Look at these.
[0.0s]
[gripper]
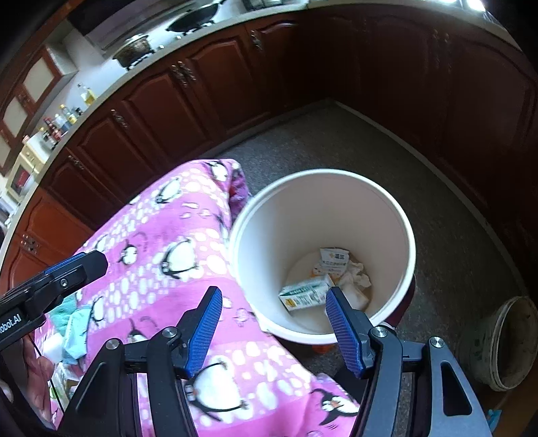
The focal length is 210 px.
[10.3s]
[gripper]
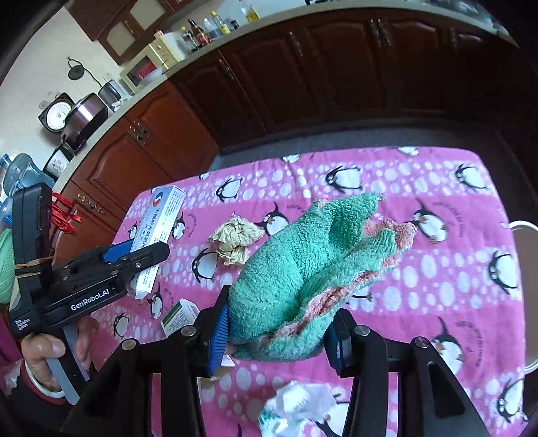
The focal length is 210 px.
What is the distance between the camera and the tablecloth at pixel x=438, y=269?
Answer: 153 mm
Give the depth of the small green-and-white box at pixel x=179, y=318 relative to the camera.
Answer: 212 mm
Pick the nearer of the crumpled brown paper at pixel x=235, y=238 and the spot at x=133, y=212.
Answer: the crumpled brown paper at pixel x=235, y=238
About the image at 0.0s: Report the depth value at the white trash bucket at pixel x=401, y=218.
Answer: 250 mm
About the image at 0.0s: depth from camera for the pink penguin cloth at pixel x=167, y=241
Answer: 242 mm
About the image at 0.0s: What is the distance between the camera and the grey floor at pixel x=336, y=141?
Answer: 1062 mm
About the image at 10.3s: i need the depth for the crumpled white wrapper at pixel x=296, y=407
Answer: 117 mm
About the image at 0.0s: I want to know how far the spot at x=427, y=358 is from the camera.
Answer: 48 mm
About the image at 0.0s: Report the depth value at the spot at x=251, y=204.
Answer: 340 mm
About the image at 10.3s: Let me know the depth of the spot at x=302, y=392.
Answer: 128 mm
